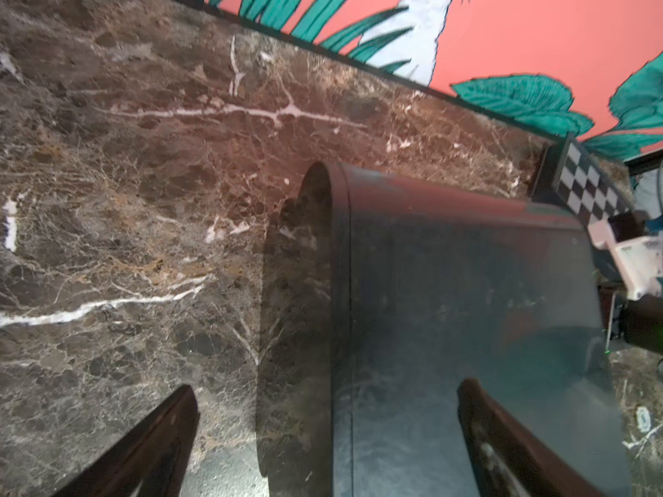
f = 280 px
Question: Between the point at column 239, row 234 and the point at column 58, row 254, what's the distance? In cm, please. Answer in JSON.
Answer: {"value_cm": 14.4}

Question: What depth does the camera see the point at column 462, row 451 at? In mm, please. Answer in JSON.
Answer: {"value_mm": 129}

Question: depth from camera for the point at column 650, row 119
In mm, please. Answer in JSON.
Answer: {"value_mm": 536}

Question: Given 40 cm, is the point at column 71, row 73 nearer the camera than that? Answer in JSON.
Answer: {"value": true}

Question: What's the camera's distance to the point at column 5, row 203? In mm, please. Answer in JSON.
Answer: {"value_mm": 217}

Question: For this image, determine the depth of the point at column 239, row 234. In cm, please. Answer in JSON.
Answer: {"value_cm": 28.4}

